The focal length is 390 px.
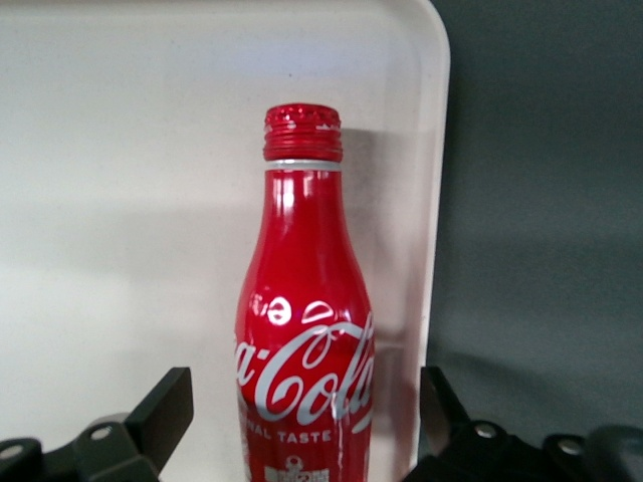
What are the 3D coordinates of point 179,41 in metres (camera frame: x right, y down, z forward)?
(-0.070, -0.095, 0.182)

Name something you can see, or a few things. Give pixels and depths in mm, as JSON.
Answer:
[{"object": "coke bottle", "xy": [306, 321], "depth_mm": 127}]

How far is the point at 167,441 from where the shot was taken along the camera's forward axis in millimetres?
119

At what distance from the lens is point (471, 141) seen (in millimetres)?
168

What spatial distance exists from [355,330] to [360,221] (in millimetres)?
61

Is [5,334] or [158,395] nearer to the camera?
[158,395]

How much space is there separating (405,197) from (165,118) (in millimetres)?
121

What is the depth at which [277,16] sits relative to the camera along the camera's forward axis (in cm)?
17.4

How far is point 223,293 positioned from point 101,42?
0.14 meters

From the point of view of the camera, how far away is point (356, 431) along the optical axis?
13.8cm

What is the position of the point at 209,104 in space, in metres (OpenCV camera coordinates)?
(-0.055, -0.065, 0.182)

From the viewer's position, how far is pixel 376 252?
0.18 m

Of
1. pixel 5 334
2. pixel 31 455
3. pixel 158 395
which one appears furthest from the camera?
pixel 5 334

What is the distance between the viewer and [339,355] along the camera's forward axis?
12.9 cm

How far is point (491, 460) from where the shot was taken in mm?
84

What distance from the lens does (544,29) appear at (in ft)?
0.52

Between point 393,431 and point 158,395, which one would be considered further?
point 393,431

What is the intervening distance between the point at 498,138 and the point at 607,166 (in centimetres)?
4.6
